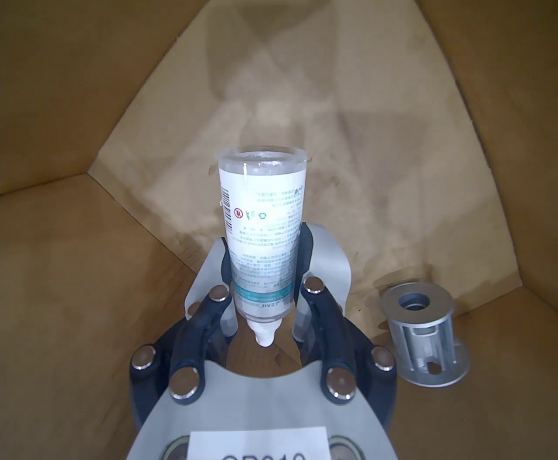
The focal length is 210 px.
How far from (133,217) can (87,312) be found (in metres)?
0.078

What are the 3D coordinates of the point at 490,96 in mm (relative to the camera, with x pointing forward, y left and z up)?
(94, -111, 68)

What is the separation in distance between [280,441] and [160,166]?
0.156 metres

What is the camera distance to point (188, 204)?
6.13 inches

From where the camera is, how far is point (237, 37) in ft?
0.356

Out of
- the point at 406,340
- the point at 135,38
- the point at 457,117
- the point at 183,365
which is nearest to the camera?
the point at 183,365

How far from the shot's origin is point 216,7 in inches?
4.03

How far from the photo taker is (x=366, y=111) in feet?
0.390

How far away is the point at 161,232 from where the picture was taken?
0.548 ft

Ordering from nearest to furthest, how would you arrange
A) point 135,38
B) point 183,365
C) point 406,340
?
1. point 183,365
2. point 135,38
3. point 406,340

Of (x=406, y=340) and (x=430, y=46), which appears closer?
(x=430, y=46)

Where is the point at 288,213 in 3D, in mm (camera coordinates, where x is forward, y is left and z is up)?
(90, -7, 6)

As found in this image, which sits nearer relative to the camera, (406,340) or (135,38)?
(135,38)

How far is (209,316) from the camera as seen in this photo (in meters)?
0.079

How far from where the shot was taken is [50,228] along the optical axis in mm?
114

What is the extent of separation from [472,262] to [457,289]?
1.09 inches

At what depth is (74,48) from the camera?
0.229 feet

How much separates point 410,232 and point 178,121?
0.174 m

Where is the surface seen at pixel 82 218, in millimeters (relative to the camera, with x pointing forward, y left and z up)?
(132, 121, 7)

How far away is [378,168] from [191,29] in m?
0.135

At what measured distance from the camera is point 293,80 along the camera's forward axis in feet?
0.380

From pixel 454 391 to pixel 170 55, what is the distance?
11.66 inches
